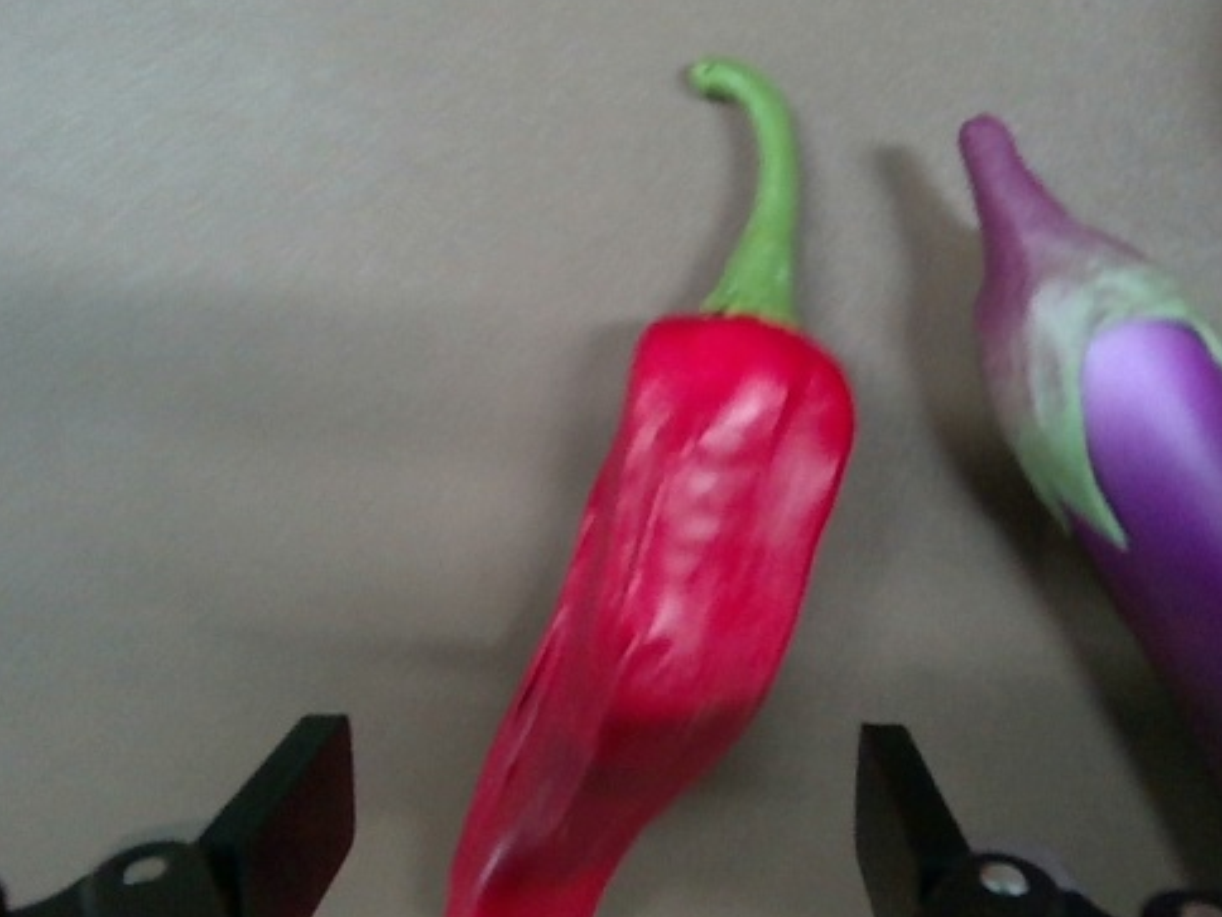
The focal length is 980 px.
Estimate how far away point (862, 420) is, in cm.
18.9
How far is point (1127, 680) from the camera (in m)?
0.196
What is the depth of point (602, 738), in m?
0.158
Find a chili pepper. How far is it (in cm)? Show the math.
Location: (675, 587)
Edge pixels: (581, 518), (806, 585)
Size in pixels = √((806 − 581)² + (585 − 518)²) = 235 px
Real size ≈ 4.1 cm
Depth = focal length × real size / size in pixels = 980 × 4.1 / 235 = 17.1 cm
